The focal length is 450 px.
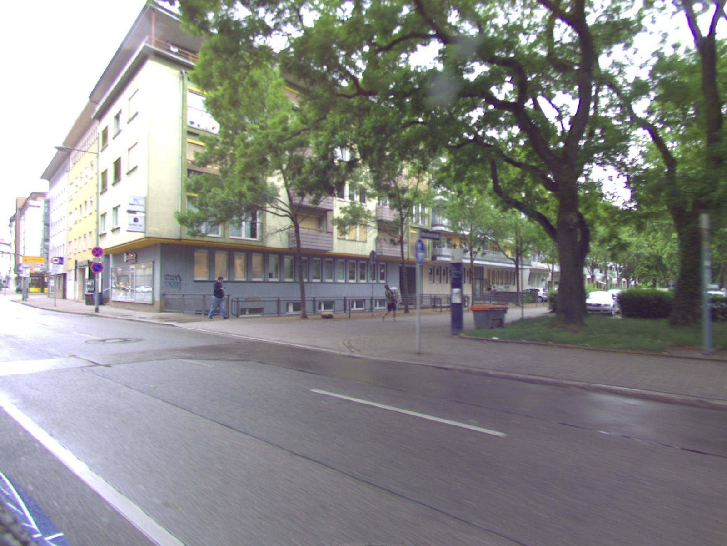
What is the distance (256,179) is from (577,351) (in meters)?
10.6

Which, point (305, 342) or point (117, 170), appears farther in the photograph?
point (117, 170)

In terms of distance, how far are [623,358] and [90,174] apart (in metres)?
43.5

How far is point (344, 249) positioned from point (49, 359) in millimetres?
25377

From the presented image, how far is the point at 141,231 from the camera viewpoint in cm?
2315

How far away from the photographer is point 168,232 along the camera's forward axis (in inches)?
945

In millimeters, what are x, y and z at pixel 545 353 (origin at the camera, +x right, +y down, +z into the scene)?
(3987, 1701, 9809)

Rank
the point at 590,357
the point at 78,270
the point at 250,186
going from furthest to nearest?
1. the point at 78,270
2. the point at 250,186
3. the point at 590,357

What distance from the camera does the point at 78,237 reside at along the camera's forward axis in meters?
43.8

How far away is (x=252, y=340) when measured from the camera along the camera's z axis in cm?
1350

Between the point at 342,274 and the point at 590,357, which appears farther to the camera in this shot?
the point at 342,274

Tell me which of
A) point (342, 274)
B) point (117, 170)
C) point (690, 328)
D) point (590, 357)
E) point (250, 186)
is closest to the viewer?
point (590, 357)

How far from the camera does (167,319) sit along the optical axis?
69.2 feet

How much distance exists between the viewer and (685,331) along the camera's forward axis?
446 inches

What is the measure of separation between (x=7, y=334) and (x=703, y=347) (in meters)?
19.1

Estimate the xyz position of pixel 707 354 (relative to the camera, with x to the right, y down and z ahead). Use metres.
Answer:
(7.00, 1.60, 9.01)

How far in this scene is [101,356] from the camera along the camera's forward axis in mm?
9972

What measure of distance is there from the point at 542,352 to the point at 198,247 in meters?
21.3

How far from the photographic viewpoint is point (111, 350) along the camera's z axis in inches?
427

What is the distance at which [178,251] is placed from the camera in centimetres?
2546

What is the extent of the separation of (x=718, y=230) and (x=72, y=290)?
5096 cm

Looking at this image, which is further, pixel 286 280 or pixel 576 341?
pixel 286 280

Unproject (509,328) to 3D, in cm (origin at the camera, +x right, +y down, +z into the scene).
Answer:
(476, 176, 1462)
